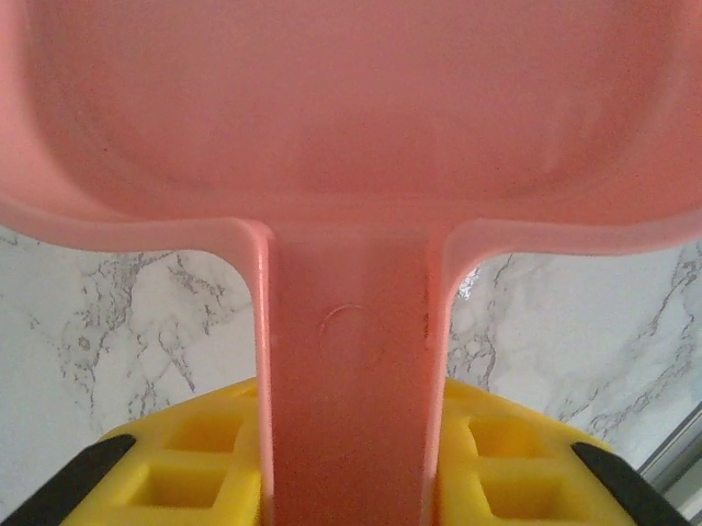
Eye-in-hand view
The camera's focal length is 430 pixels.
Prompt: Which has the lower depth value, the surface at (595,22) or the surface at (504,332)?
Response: the surface at (595,22)

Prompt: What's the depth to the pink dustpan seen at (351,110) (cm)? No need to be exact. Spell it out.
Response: ten centimetres

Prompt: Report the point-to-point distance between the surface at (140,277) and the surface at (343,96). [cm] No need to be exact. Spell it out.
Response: nine centimetres

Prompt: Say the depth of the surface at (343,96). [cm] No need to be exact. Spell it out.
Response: ten centimetres

